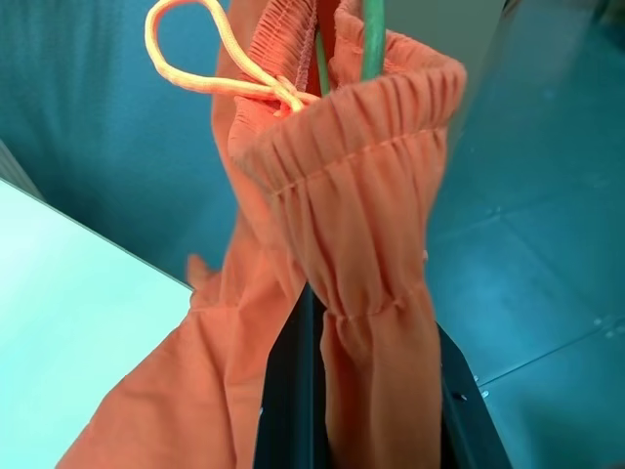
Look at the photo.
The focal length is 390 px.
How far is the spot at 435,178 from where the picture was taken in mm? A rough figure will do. 66mm
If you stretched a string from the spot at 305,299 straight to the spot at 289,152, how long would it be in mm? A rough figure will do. 28mm
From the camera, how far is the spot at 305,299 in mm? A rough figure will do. 72mm
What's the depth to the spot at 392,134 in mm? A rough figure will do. 60mm
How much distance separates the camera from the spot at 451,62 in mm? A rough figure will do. 69mm
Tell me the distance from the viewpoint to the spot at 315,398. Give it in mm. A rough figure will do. 61mm
